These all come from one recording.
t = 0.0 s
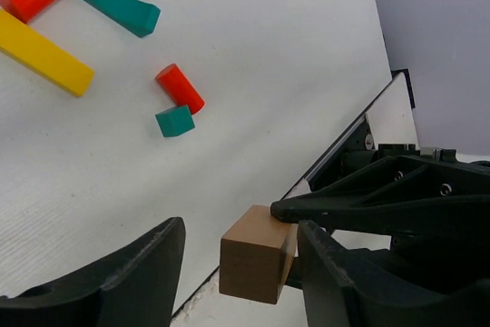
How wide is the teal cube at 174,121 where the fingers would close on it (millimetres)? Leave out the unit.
34
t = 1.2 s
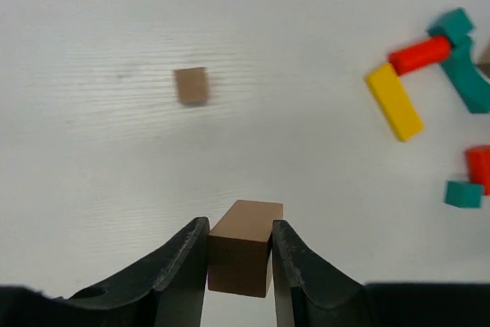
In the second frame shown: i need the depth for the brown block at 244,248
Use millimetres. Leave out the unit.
134
